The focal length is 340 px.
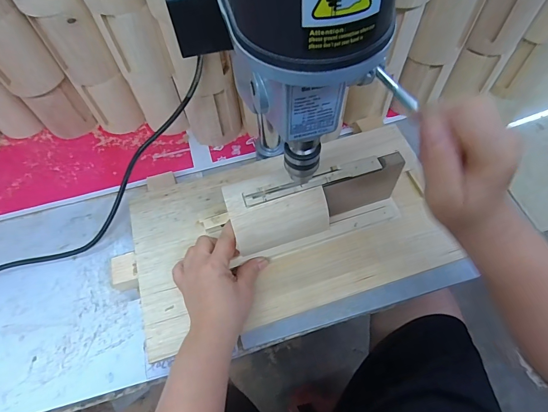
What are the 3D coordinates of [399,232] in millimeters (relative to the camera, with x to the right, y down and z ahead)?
(149, 31, 409)

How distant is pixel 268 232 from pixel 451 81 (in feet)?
1.184

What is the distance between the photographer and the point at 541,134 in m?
0.516

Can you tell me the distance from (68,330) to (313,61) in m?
0.409

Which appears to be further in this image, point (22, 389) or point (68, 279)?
point (68, 279)

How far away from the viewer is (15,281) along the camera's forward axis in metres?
0.439

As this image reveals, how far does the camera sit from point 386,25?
180mm

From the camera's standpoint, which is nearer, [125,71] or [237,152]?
[125,71]

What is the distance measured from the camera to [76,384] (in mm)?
375

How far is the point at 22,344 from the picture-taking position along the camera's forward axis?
15.61 inches

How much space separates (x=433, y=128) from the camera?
210 millimetres

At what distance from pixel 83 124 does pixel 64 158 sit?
6.2 centimetres

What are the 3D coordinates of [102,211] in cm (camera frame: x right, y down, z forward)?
(-24.1, 0.8, 48.4)

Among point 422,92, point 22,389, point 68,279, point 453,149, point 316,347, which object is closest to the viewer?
point 453,149

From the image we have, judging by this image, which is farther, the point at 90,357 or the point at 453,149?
the point at 90,357

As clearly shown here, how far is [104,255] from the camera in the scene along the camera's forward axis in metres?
0.449

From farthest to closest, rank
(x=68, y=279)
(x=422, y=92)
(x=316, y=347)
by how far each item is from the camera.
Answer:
(x=316, y=347)
(x=422, y=92)
(x=68, y=279)

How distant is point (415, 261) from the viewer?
15.99 inches

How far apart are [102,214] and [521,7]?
0.594 metres

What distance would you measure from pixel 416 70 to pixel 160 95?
357 mm

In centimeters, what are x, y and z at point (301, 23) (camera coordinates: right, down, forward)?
(1.3, -8.5, 16.2)

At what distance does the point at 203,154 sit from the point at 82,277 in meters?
0.235

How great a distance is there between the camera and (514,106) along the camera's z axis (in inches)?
21.70
